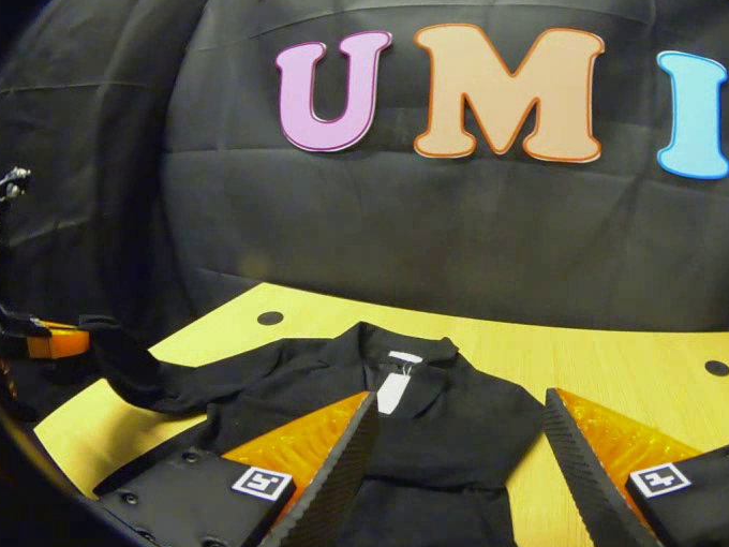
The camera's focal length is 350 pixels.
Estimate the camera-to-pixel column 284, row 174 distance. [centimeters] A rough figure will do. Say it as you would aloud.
Seventy-six centimetres
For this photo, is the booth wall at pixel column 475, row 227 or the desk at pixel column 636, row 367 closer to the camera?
The desk
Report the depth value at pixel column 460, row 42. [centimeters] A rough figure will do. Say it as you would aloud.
Fifty-one centimetres
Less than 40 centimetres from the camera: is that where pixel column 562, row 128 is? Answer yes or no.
No
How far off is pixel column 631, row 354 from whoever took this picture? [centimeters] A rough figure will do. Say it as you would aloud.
Forty-five centimetres
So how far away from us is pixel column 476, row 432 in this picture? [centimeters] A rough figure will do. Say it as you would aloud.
Thirty-five centimetres
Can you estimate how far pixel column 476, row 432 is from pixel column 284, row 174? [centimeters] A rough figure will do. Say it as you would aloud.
Sixty-nine centimetres
